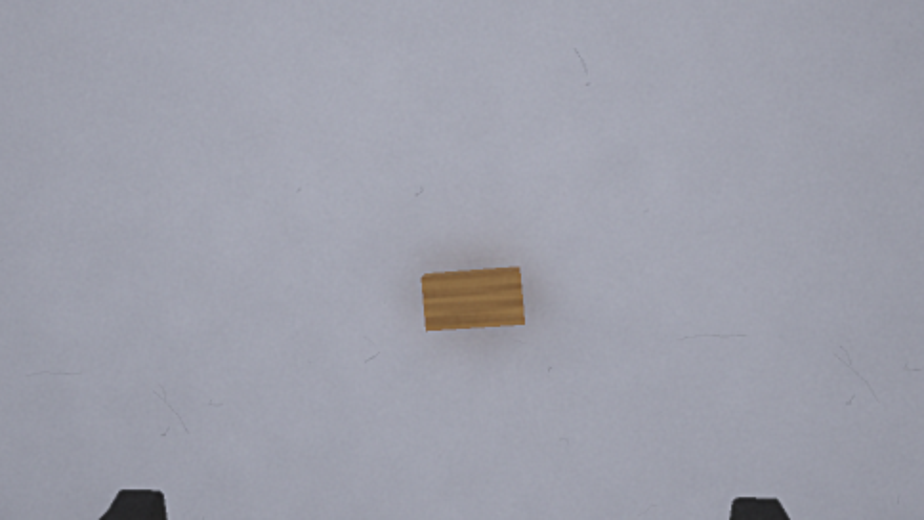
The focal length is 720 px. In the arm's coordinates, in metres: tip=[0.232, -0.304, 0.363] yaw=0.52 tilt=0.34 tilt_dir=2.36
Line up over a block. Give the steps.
Block: at (472, 299)
Going straight down, the gripper lands at: (495, 281)
Gap right in the picture ≈ -0.013 m
Gap up in the picture ≈ -0.010 m
Picture right, in the arm's axes = (cos(yaw), sin(yaw)) = (cos(0.52), sin(0.52)) = (0.868, 0.497)
Picture up, in the arm's axes = (-sin(yaw), cos(yaw)) = (-0.497, 0.868)
Move = gap right · picture right + gap up · picture up = -0.013 · (0.868, 0.497) + (-0.010) · (-0.497, 0.868) = (-0.006, -0.015) m
Target = tip + move = (0.232, -0.304) + (-0.006, -0.015) = (0.226, -0.319) m
Distance to move = √((-0.006)² + (-0.015)²) = 0.016 m
Lined up before the move (within 0.02 m)? 0.016 < 0.02, so yes
